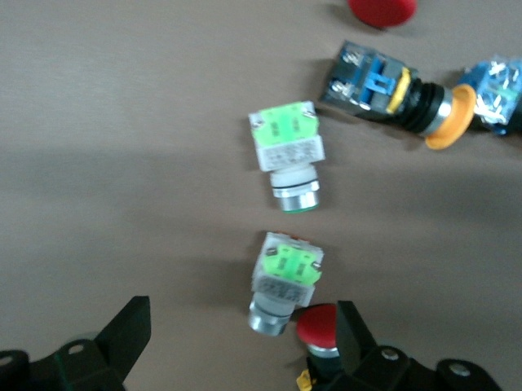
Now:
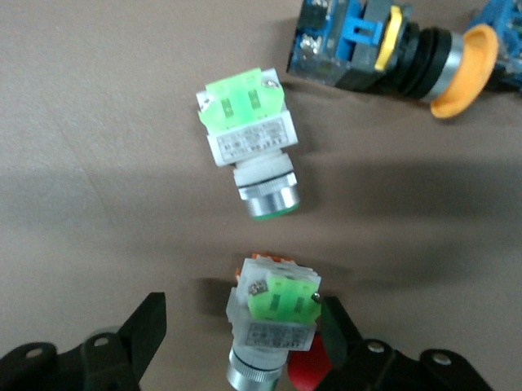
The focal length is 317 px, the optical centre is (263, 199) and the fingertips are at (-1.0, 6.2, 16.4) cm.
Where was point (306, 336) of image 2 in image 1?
[305, 294]
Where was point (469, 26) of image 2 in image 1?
[457, 83]
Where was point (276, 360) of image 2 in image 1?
[284, 309]
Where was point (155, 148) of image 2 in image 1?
[207, 149]
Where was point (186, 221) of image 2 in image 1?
[226, 207]
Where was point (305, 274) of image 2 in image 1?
[310, 249]
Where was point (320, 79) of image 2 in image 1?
[343, 109]
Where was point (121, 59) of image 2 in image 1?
[189, 78]
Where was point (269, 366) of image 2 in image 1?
[279, 313]
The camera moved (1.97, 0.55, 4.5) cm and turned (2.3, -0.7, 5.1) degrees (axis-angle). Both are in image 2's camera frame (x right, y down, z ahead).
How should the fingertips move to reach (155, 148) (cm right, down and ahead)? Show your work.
Match in image 1: (207, 149)
Lens distortion: small
With the camera's turn undone = (207, 149) rotated by (-2.3, 0.7, -5.1) degrees = (208, 167)
Parallax in x = 208 - 155 = 53 px
Pixels from centre = 208 - 263 = -55 px
Depth = (focal length * move right - pixels from centre * move ahead) / parallax = (317 * 1.97 - (-55) * 4.5) / 53 = (624.49 - (-247.5)) / 53 = 871.99 / 53 = 16.5 cm
Right of the camera = (x - centre x) * depth / focal length = (155 - 263) * 16.5 / 317 = -5.6 cm
Down from the camera = (y - centre y) * depth / focal length = (148 - 199) * 16.5 / 317 = -2.7 cm
From the fingertips = (right, down, depth) - fingertips = (-5.6, -2.7, 16.5) - (-1.0, 6.2, 16.4) = (-4.6, -8.9, 0.1) cm
Between the fingers? no
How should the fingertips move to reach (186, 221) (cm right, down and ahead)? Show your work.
Match in image 1: (226, 207)
Lens distortion: small
With the camera's turn undone = (226, 207) rotated by (-2.3, 0.7, -5.1) degrees = (231, 223)
Parallax in x = 231 - 186 = 45 px
Pixels from centre = 231 - 263 = -32 px
Depth = (focal length * move right - pixels from centre * move ahead) / parallax = (317 * 1.97 - (-32) * 4.5) / 45 = (624.49 - (-144)) / 45 = 768.49 / 45 = 17.1 cm
Right of the camera = (x - centre x) * depth / focal length = (186 - 263) * 17.1 / 317 = -4.2 cm
Down from the camera = (y - centre y) * depth / focal length = (221 - 199) * 17.1 / 317 = 1.2 cm
From the fingertips = (right, down, depth) - fingertips = (-4.2, 1.2, 17.1) - (-1.0, 6.2, 16.4) = (-3.2, -5.0, 0.7) cm
Between the fingers? no
